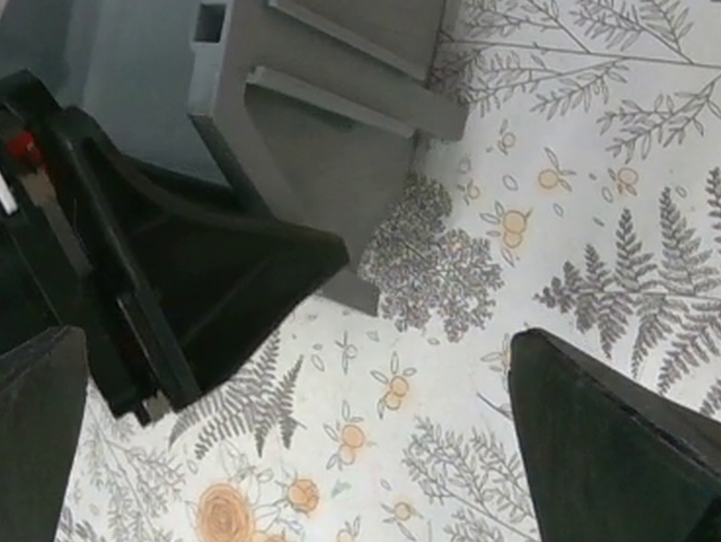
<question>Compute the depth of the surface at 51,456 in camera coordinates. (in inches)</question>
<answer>5.1</answer>
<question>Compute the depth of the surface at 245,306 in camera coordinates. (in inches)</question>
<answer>11.0</answer>
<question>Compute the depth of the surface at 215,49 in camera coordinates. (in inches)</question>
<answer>10.2</answer>
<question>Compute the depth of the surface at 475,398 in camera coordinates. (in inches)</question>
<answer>15.4</answer>
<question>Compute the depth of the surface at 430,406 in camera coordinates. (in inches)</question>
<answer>15.9</answer>
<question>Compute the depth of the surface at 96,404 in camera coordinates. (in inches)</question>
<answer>20.6</answer>
